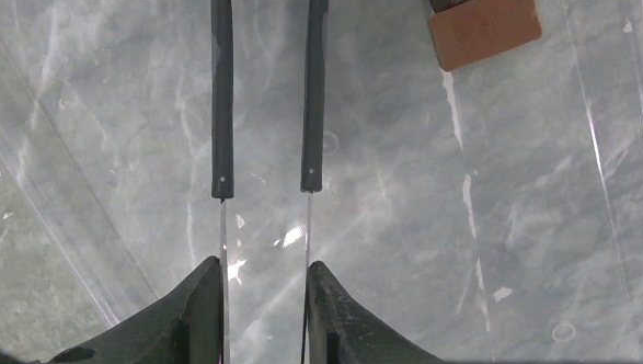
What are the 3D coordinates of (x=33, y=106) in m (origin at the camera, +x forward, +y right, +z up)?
(0.193, -0.122, 0.032)

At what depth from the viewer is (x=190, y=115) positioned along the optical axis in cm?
19.7

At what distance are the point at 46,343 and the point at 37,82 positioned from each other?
133 millimetres

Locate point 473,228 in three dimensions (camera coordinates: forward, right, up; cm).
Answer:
(21.7, 6.8, -2.1)

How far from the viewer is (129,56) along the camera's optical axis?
0.617 feet

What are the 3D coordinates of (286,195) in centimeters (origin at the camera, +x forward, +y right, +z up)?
(20.9, -1.6, -0.6)

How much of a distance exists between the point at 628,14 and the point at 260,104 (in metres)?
0.146

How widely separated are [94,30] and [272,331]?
157 millimetres

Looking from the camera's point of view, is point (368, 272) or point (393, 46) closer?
point (393, 46)

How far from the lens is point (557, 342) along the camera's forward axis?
0.238m

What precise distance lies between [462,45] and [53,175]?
17.8 centimetres

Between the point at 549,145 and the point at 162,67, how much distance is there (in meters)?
0.164

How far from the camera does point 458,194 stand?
21.2 cm

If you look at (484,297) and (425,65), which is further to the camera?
(484,297)

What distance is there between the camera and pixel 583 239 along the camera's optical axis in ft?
0.725

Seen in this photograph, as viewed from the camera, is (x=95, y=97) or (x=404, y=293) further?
(x=404, y=293)

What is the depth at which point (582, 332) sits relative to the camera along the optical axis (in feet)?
0.776

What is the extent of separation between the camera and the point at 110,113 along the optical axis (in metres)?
0.195

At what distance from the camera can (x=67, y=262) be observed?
0.706ft

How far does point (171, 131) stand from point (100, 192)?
0.146 ft

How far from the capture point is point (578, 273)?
226 mm
